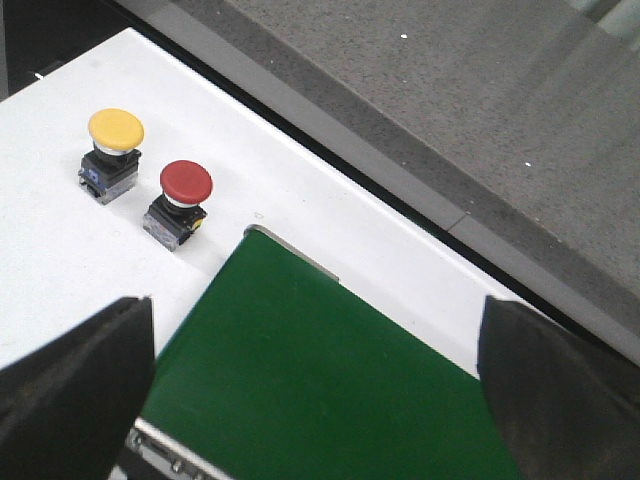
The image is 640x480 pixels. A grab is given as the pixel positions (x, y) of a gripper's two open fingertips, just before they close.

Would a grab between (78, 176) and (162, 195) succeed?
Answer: No

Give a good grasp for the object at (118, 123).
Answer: [[69, 145], [153, 160]]

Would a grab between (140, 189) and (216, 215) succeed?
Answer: Yes

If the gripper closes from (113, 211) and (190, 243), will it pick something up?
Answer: No

